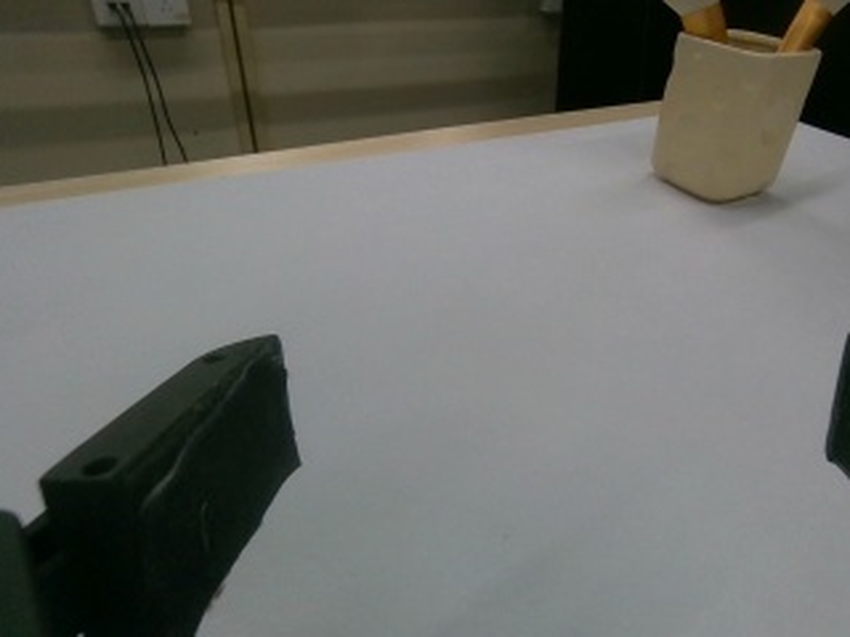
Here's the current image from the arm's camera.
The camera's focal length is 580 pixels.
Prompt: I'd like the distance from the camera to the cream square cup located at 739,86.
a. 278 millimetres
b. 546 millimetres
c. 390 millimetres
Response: c.

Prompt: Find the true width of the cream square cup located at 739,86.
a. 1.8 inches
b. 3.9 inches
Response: b.

